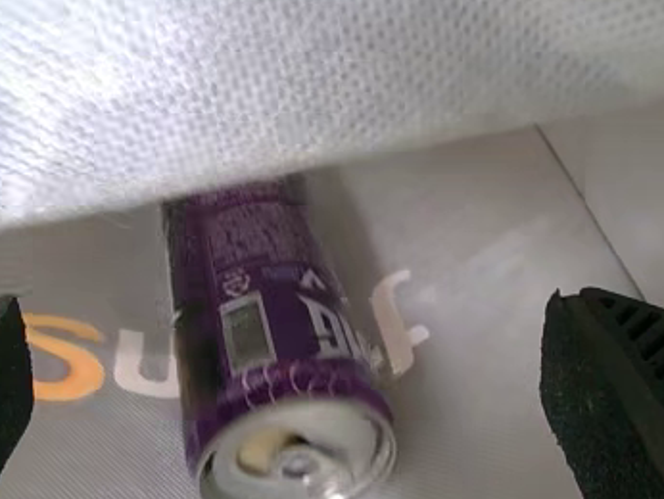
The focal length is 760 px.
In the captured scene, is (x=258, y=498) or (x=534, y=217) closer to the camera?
(x=258, y=498)

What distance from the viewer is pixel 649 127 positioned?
1.115 feet

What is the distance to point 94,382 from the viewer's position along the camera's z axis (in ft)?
0.98

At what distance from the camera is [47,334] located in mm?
312

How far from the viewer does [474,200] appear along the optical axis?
1.083 ft

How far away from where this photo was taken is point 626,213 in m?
0.32

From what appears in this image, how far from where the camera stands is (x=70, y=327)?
0.32m

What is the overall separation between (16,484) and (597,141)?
280 millimetres

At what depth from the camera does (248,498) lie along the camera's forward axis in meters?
0.25

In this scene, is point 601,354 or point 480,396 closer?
point 601,354

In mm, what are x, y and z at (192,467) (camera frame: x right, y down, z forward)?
(-44, 68, 235)

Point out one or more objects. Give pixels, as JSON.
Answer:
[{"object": "can", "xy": [273, 334]}]

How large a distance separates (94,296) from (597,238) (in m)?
0.21

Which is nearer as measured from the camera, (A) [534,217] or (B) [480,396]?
(B) [480,396]

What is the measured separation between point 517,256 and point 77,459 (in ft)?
0.62

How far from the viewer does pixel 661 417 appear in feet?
0.27

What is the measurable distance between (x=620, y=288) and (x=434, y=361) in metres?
0.08

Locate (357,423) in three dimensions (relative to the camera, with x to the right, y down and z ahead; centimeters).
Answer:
(0.8, 5.5, 23.6)
